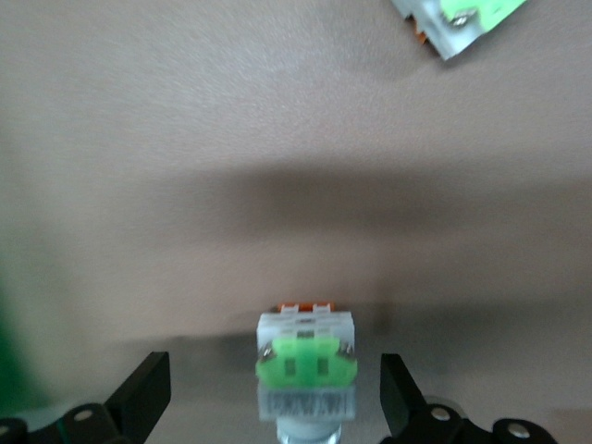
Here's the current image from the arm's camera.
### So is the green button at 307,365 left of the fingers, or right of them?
With the gripper as reference, the green button at 307,365 sits to the right.

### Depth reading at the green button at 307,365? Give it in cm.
The distance between the lens and the green button at 307,365 is 13.0 cm.

